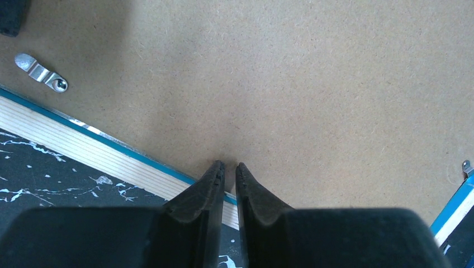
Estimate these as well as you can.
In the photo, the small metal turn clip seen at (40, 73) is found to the left of the gripper.
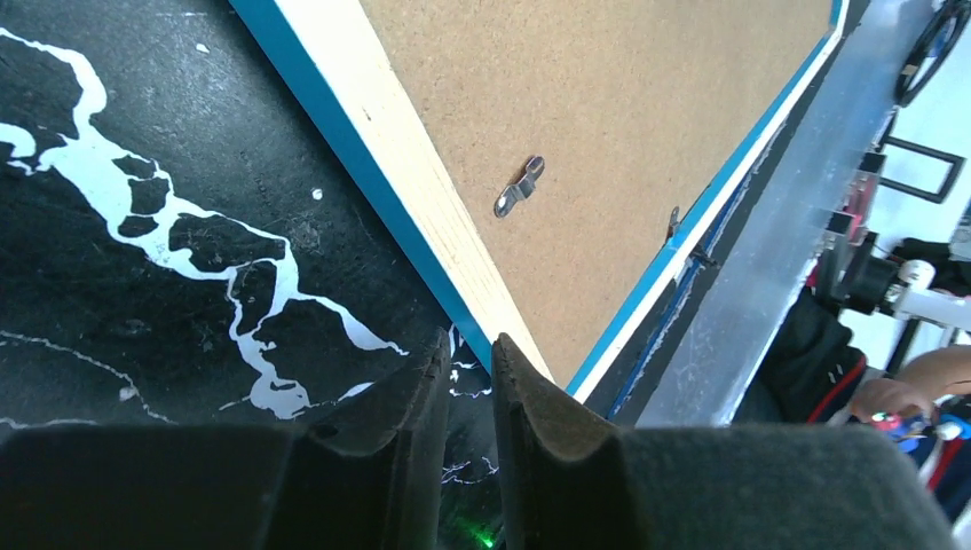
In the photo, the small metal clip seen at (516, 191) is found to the right of the gripper.
